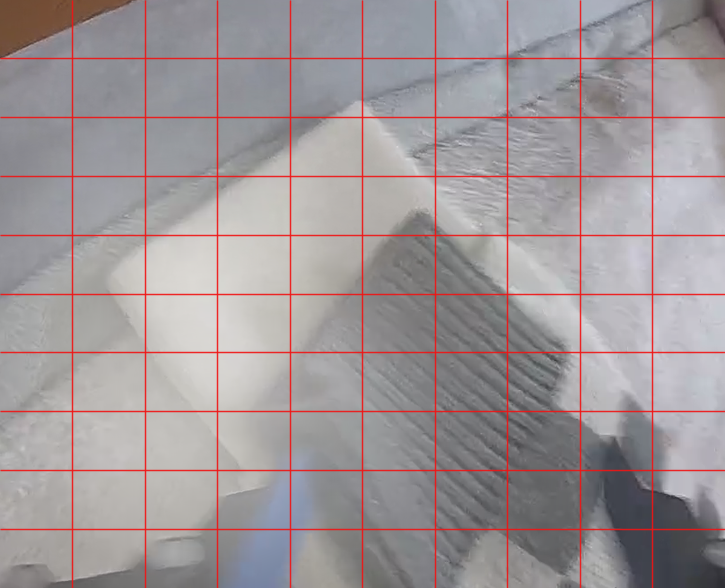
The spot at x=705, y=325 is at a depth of 30 centimetres.
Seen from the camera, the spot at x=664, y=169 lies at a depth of 31 centimetres.
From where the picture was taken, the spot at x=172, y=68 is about 19 centimetres away.
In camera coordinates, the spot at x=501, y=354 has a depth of 17 centimetres.
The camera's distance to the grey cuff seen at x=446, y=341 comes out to 17 centimetres.
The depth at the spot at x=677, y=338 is 28 centimetres.
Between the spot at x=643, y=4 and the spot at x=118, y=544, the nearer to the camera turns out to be the spot at x=118, y=544.
